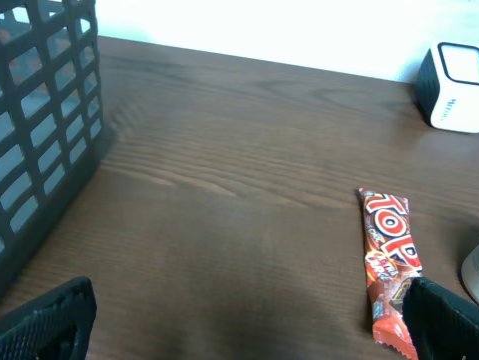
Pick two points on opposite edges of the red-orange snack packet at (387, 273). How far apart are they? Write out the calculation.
Real size ≈ 4.3 cm
Endpoints: (367, 276), (422, 270)
Size in the image = √((422 - 367)² + (276 - 270)²) = 55 px
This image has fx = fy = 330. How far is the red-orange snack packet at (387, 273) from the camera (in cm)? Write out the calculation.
Distance from the camera = focal length · real size / size in the image = 330 · 4.3 / 55 = 25.8 cm
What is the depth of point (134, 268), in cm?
25.4
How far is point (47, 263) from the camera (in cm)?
24.9
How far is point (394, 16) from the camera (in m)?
0.508
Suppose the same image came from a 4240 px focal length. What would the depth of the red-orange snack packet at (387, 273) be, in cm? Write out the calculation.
Distance from the camera = focal length · real size / size in the image = 4240 · 4.3 / 55 = 331.5 cm
